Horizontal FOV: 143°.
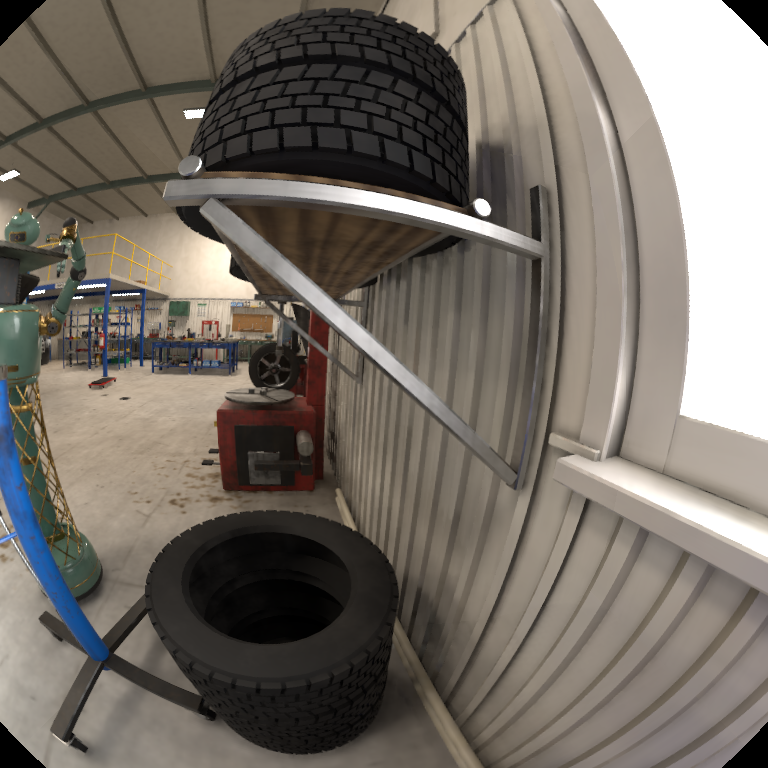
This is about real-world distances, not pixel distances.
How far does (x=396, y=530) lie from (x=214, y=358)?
11.66 metres

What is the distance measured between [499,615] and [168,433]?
11.694 feet

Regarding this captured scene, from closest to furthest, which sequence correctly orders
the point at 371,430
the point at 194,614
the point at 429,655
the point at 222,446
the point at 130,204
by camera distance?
the point at 194,614
the point at 429,655
the point at 371,430
the point at 222,446
the point at 130,204

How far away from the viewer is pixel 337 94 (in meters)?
0.28

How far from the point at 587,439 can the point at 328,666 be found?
0.57 metres

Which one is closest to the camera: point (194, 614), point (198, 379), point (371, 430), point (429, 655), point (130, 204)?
point (194, 614)

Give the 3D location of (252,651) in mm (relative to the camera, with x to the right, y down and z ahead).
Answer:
(-237, 481, 370)

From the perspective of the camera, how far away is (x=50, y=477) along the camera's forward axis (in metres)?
1.34

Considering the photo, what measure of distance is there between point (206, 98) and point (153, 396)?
19.686 feet

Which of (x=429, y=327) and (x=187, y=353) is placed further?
(x=187, y=353)

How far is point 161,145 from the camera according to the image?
4.63 metres

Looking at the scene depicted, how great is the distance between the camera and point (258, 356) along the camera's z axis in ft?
10.98

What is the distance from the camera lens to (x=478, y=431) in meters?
0.67

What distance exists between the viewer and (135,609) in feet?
2.13

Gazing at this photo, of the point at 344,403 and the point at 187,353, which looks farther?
the point at 187,353

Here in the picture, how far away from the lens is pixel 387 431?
1244 millimetres

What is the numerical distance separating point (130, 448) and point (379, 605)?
3042 millimetres

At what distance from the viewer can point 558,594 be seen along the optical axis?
15.09 inches

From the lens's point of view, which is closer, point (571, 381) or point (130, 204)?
point (571, 381)

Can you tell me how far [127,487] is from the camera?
5.402ft

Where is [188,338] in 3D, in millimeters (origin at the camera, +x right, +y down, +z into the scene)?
(-5343, -1243, 7196)

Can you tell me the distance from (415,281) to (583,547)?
3.007 ft

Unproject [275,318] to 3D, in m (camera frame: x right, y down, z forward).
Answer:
(-4.156, -2.509, 11.131)
